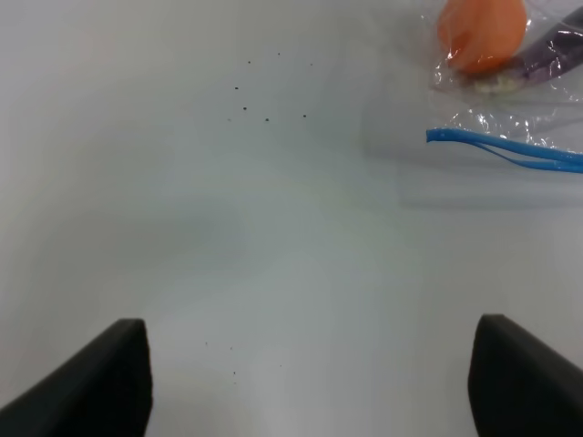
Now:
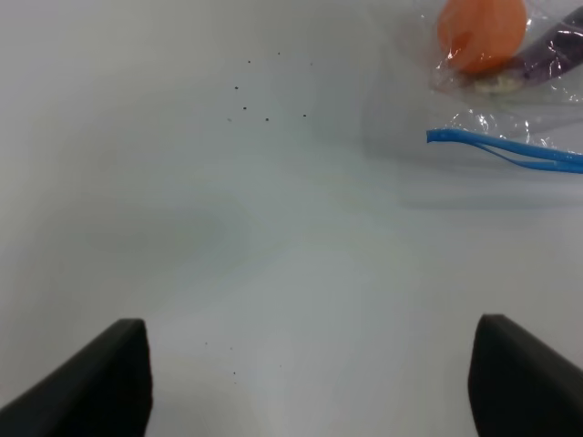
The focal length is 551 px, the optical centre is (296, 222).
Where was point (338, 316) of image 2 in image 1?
[337, 316]
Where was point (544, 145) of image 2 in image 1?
[544, 144]
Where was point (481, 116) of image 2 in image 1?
[481, 116]
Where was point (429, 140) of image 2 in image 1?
[429, 140]
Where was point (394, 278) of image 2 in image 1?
[394, 278]
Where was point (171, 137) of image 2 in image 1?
[171, 137]
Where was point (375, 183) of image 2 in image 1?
[375, 183]
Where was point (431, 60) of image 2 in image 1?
[430, 60]
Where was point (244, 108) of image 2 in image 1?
[243, 108]
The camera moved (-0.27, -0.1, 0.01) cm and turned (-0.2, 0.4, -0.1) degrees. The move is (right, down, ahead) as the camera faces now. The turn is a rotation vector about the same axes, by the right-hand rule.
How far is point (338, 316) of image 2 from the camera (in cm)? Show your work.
In image 1: (337, 316)
Lens distortion: small
Corrected for the turn = (337, 316) rotated by (0.2, -0.4, 0.1) degrees = (333, 314)
Shift in x = 333 - 338 = -5 px, too small to triangulate
Depth by eye ~ 34.2 cm
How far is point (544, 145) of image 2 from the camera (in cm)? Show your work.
In image 1: (544, 144)
Lens distortion: small
Corrected for the turn = (544, 144) rotated by (0.2, -0.4, 0.1) degrees = (540, 143)
Shift in x = 540 - 544 = -4 px, too small to triangulate
Depth by eye ~ 41.7 cm
